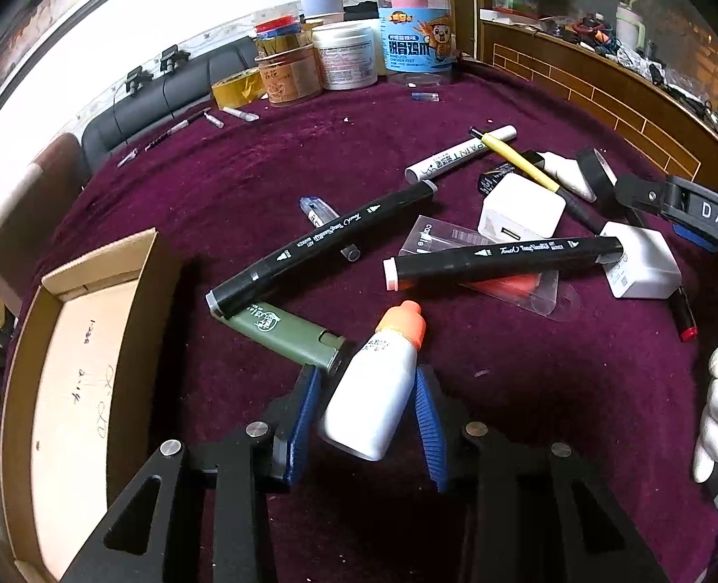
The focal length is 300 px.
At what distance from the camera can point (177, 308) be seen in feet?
0.538

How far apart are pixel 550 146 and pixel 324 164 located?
22.6cm

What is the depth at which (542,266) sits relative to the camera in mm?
122

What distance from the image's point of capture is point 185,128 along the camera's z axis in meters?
0.380

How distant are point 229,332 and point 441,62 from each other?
1.326ft

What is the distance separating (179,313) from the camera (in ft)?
0.529

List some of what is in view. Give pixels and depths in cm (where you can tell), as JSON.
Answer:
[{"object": "open cardboard box", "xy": [69, 358]}, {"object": "table", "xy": [247, 186], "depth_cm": 22.9}]

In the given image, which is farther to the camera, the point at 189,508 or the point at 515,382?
the point at 515,382

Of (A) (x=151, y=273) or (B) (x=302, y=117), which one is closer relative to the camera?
(A) (x=151, y=273)

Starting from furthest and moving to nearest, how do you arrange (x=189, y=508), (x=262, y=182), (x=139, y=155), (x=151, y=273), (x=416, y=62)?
(x=139, y=155)
(x=416, y=62)
(x=262, y=182)
(x=151, y=273)
(x=189, y=508)

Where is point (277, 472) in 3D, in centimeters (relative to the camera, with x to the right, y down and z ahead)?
(-2.1, 4.5, 6.2)

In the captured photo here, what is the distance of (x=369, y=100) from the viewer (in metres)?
0.308

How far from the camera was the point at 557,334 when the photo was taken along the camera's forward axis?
0.125 m

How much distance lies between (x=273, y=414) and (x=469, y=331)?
0.096 metres

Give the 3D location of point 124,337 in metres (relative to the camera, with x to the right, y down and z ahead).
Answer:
(-0.117, 0.022, 0.112)

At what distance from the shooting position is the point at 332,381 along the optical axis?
0.121 m

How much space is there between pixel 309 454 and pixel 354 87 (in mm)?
423

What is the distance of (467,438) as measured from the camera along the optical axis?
0.068m
